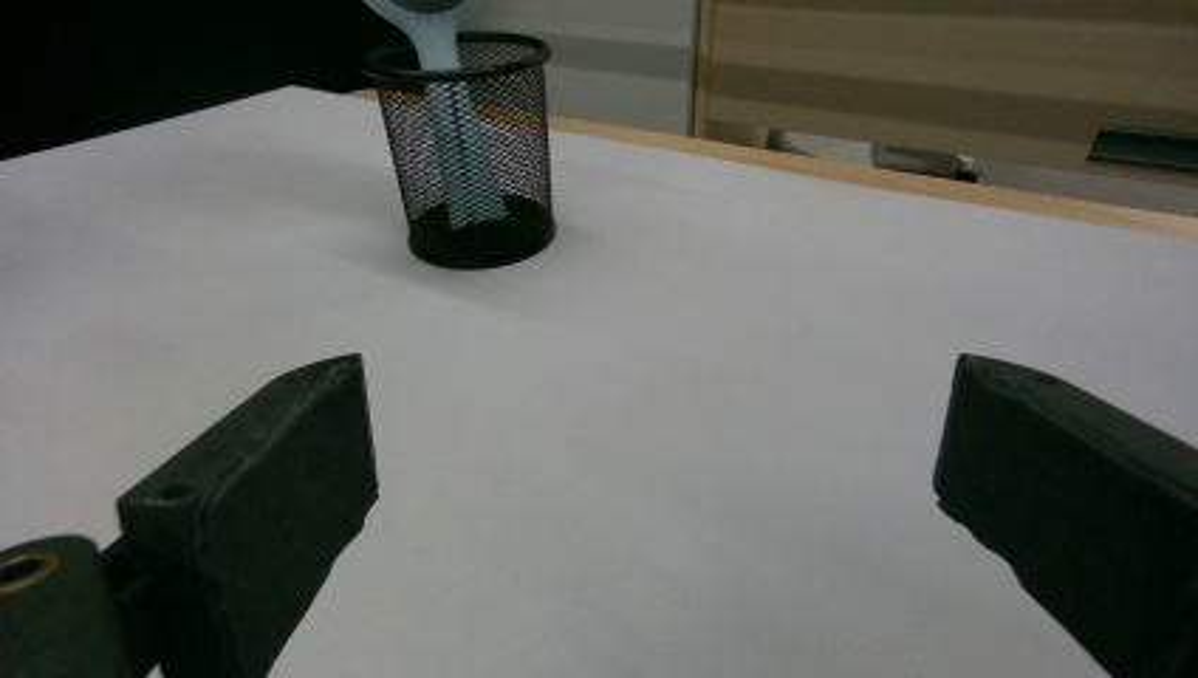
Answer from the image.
Q: For my lab report, what is the width of the cup at pixel (473, 151)? Report lengths in inches. Format: JSON
A: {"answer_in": 3.0}
